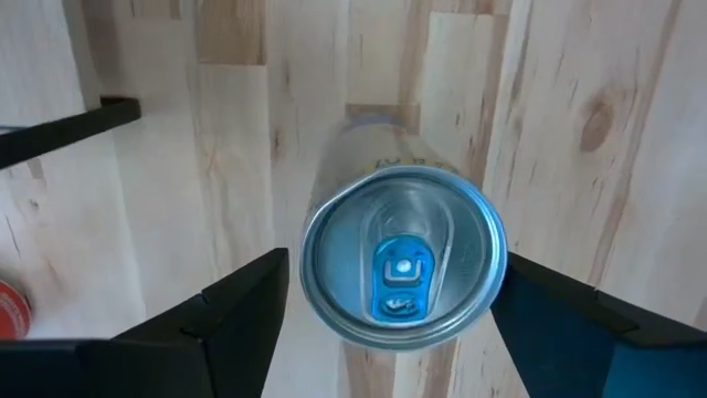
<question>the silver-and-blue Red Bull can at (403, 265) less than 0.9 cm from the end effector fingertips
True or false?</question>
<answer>false</answer>
